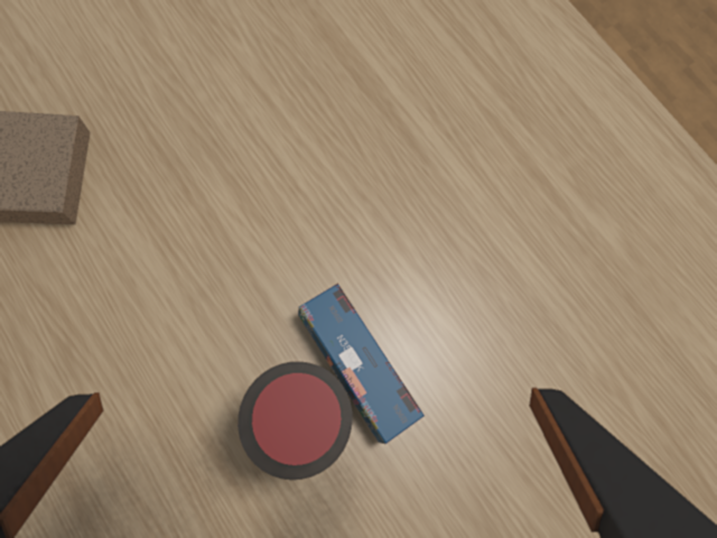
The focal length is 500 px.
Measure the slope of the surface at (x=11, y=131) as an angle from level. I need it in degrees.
0°
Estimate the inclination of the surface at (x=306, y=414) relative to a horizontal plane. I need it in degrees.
0°
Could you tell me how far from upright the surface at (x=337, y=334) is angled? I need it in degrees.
90°
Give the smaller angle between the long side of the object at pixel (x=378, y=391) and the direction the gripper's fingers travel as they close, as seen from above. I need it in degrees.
57°
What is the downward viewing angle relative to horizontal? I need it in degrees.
71°
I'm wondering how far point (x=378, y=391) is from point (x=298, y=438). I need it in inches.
4 inches
